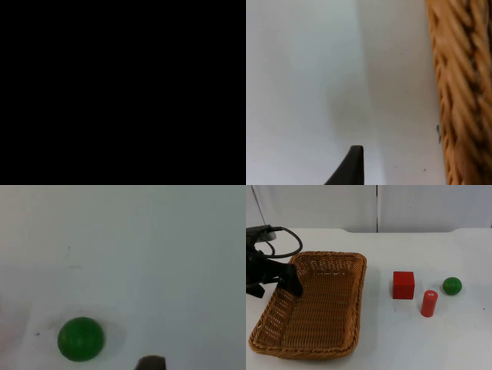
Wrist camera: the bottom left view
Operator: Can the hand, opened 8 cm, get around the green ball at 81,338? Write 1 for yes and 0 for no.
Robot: 1
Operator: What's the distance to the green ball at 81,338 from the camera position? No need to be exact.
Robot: 43 cm
